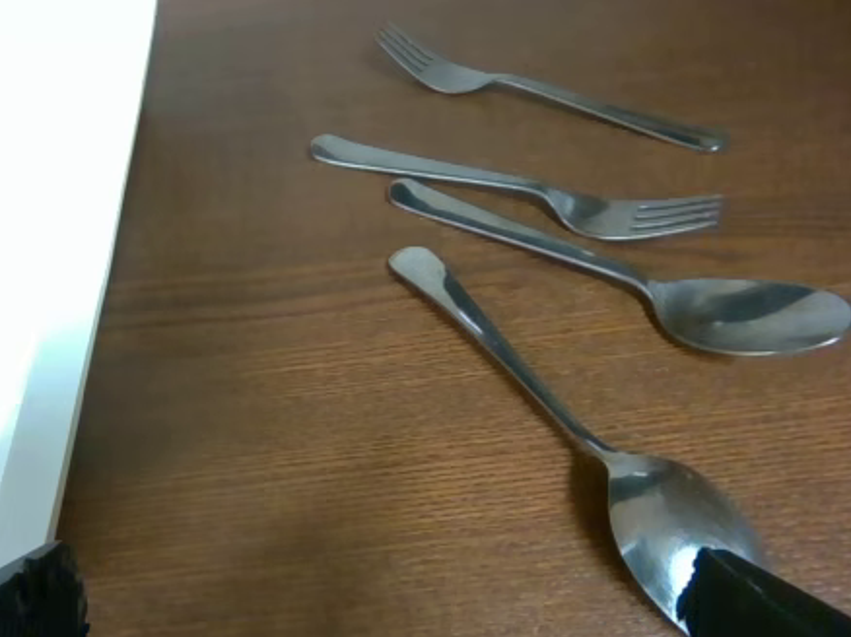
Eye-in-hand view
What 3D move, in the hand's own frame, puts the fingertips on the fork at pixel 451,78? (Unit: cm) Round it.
For the tool tip to get to the fork at pixel 451,78, move it 4 centimetres to the right, 6 centimetres up and 31 centimetres forward.
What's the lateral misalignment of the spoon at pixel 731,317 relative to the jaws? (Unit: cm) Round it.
The side-to-side move that centers the gripper on the spoon at pixel 731,317 is 13 centimetres to the right.
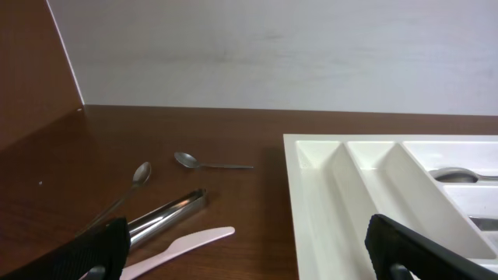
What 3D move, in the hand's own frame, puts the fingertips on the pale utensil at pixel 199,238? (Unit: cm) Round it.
For the tool tip to get to the pale utensil at pixel 199,238, move it 6 centimetres to the left, 16 centimetres down and 14 centimetres forward.
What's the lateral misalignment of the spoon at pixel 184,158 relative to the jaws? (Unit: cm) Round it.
The side-to-side move that centers the gripper on the spoon at pixel 184,158 is 11 centimetres to the left.
